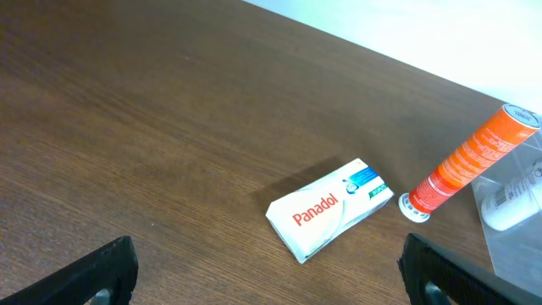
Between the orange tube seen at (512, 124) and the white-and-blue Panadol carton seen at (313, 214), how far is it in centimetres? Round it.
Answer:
~16cm
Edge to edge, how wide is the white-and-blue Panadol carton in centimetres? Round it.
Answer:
~5cm
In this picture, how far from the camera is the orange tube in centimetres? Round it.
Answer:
~20cm
